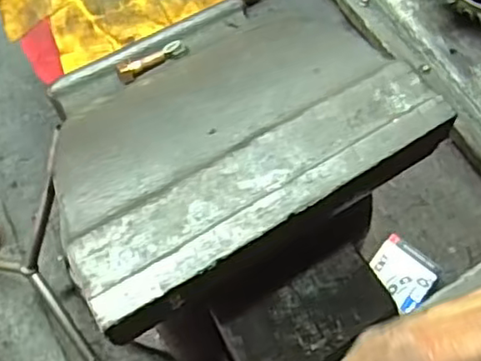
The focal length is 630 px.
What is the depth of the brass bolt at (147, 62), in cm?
42.5
